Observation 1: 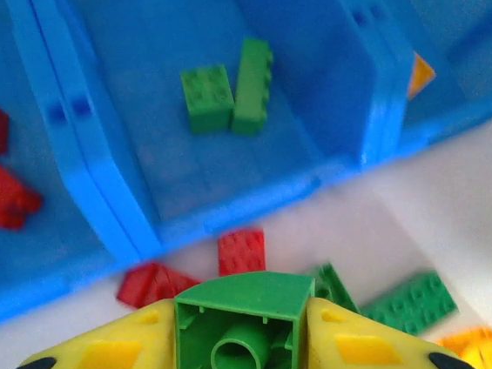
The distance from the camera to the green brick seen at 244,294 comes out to 3.3 inches.
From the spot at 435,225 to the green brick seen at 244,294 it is 9.4 inches.
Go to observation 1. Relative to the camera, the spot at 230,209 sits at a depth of 7.8 inches.
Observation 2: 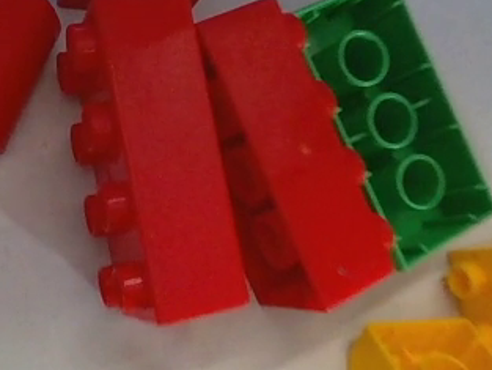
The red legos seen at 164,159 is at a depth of 4.5 inches.
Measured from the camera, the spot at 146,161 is 4.5 inches away.
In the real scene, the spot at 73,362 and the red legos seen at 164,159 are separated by 2.1 inches, point to point.
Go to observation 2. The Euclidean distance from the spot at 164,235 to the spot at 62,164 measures 1.5 inches.
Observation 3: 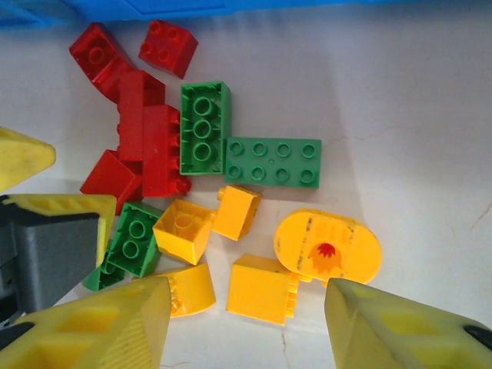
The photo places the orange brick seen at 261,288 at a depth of 7.4 inches.
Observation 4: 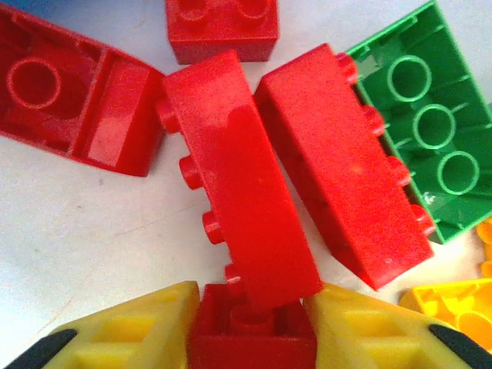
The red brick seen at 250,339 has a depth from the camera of 2.9 inches.
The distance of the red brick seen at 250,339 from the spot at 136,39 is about 3.8 inches.
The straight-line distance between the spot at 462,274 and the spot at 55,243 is 5.8 inches.
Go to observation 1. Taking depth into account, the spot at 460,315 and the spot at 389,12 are 8.6 inches apart.
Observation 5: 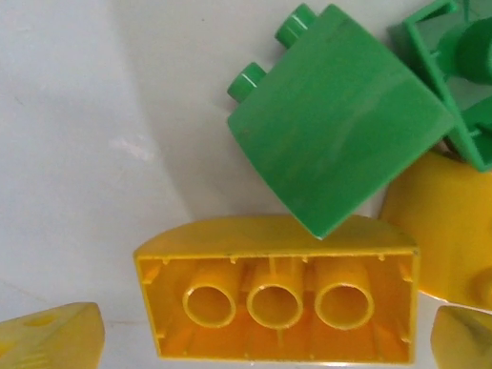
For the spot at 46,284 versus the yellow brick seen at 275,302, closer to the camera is the yellow brick seen at 275,302.
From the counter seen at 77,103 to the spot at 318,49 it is 2.7 inches.
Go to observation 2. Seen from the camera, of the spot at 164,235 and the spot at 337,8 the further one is the spot at 337,8.
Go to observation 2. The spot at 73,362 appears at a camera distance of 5.2 inches.
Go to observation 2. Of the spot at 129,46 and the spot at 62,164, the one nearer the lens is the spot at 129,46.
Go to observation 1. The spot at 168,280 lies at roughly 8.6 inches from the camera.
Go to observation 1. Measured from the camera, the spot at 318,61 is 8.5 inches away.
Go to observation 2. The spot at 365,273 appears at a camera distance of 5.1 inches.
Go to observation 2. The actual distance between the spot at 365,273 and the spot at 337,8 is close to 2.5 inches.
